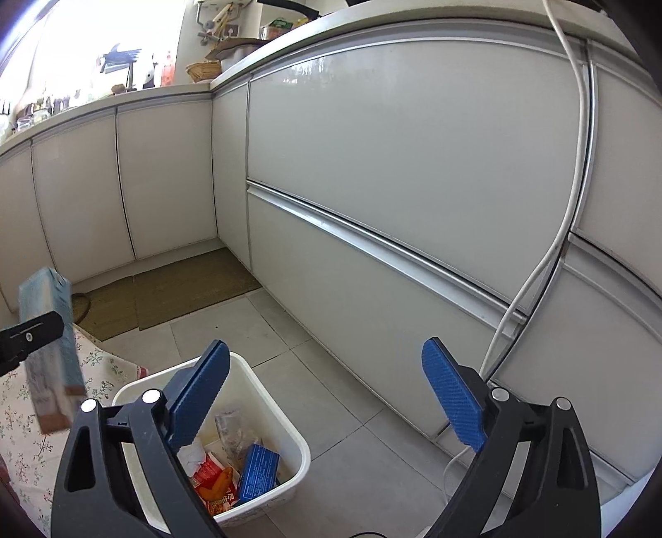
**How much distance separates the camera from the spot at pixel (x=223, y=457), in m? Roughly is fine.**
0.36 metres

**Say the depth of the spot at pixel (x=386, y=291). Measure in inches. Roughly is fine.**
15 inches

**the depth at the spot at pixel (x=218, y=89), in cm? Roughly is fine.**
70 centimetres

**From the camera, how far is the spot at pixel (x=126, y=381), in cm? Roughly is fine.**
31 centimetres

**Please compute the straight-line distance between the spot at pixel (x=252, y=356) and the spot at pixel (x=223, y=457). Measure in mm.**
323 millimetres

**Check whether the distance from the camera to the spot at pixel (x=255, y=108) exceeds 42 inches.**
nope

